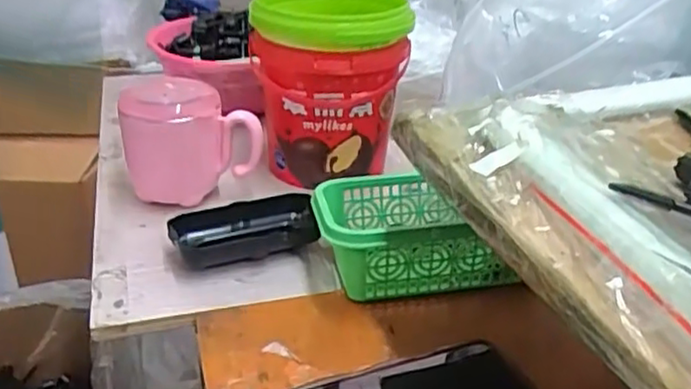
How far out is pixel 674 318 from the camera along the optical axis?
0.212 m

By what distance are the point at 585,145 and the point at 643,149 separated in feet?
0.138

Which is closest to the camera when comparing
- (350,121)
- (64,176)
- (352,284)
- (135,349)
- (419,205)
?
(352,284)

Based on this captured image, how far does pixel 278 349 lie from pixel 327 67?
0.225 metres

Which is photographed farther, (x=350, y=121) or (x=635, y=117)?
(x=350, y=121)

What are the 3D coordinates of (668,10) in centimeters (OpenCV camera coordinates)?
(21.9, -12.4, 45.3)

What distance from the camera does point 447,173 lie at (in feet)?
1.086

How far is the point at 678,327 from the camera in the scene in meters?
0.210

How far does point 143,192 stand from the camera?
0.548 meters

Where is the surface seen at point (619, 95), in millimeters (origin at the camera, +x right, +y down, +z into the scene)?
(153, -55, 374)

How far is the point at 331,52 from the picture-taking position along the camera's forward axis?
0.514 meters

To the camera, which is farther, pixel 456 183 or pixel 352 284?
pixel 352 284

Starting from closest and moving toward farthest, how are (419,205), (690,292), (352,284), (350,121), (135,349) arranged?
(690,292) < (352,284) < (419,205) < (350,121) < (135,349)

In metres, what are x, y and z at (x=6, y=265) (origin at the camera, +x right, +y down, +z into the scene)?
(-0.586, 0.122, 1.160)

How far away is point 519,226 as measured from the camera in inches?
11.02

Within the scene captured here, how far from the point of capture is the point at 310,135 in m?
0.560

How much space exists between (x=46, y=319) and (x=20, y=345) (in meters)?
0.052

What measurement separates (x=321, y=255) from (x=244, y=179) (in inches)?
4.44

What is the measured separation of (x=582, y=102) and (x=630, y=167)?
0.066 meters

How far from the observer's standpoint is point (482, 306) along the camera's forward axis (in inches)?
17.71

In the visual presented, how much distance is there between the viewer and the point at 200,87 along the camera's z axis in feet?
1.759

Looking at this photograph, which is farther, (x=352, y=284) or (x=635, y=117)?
(x=352, y=284)
